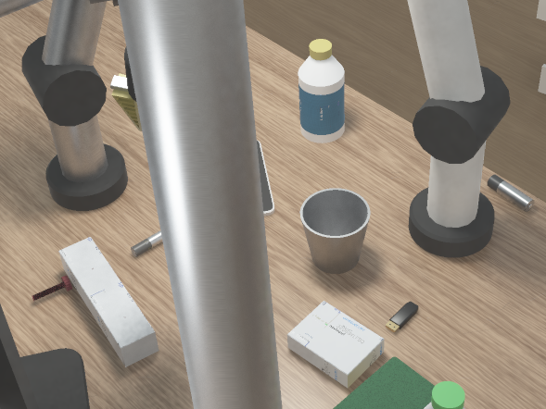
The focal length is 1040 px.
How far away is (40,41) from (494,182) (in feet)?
1.997

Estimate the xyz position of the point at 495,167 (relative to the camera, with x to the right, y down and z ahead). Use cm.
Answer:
(56.0, -9.2, 264.2)

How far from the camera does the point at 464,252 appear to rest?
50.73 inches

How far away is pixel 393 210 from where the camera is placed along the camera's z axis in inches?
53.65

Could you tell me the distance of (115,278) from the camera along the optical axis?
1.252 m

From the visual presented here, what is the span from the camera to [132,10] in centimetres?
55.9

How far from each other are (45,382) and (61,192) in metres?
0.291

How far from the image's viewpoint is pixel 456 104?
1.150 metres

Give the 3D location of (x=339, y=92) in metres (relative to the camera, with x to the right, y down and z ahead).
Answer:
(0.090, -0.152, 1.413)

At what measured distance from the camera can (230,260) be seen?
67.5 cm

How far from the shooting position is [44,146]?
1490 mm

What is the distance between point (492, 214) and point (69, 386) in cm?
55.4

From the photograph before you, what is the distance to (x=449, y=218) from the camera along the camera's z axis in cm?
127.8

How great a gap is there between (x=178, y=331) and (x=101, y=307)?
9.6 centimetres

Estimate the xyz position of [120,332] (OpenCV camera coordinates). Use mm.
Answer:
(-175, 148, 1194)

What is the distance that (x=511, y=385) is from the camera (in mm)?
1161
